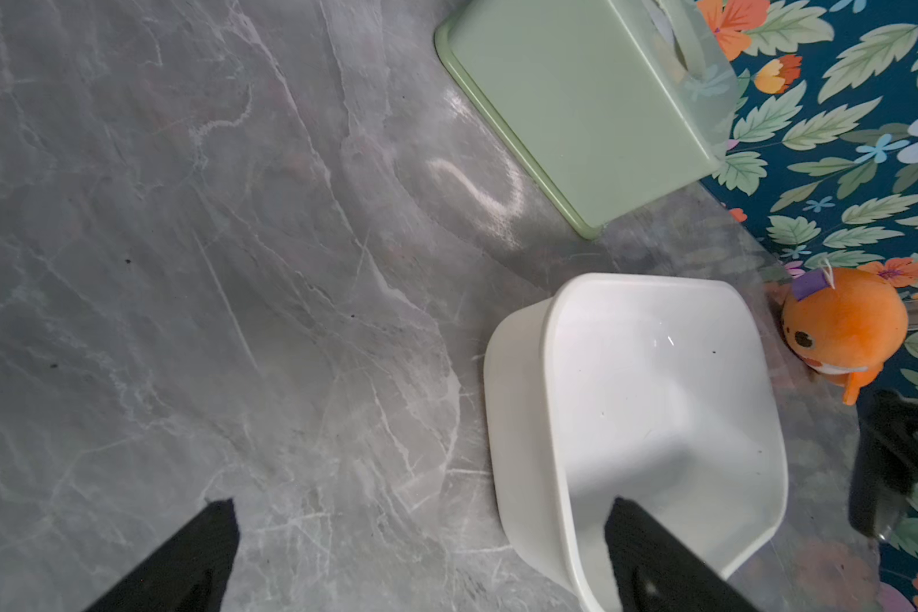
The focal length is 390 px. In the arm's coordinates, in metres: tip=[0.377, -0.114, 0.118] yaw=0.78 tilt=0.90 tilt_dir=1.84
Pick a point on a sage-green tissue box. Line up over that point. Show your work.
Sage-green tissue box: pixel (580, 51)
Where the gripper would land: (314, 474)
Error right in the image ≈ 0.113 m
Error up in the image ≈ 0.217 m
Image right, in the arm's axes = (cos(yaw), sin(yaw)) = (cos(0.78), sin(0.78)) = (0.711, 0.703)
Image up, in the arm's axes = (-sin(yaw), cos(yaw)) = (-0.703, 0.711)
Move = error right × image right + error up × image up = 0.113 × (0.711, 0.703) + 0.217 × (-0.703, 0.711) = (-0.072, 0.234) m
New position = tip + move = (0.377, -0.114) + (-0.072, 0.234) = (0.305, 0.120) m
Length of the move = √((-0.072)² + 0.234²) = 0.245 m
Already lined up (within 0.02 m)? 0.245 ≥ 0.02, so no
